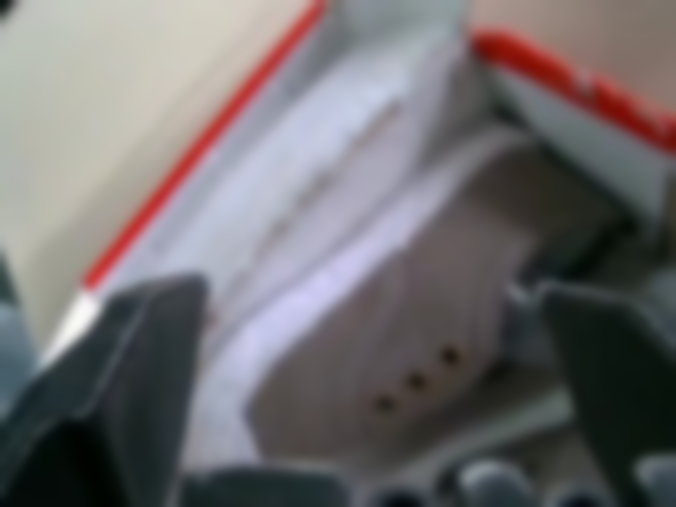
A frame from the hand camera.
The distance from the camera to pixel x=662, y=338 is 2.7 in.
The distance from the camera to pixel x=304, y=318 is 6.7 in.
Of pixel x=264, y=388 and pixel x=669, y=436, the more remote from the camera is pixel x=264, y=388.
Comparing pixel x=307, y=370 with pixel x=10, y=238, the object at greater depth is pixel x=10, y=238.
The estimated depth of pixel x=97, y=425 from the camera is 2.3 in.
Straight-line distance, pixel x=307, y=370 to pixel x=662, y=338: 4.6 in.
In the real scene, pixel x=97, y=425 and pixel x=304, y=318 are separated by 4.5 in, point to point.
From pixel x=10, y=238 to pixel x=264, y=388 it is 11.8 in.
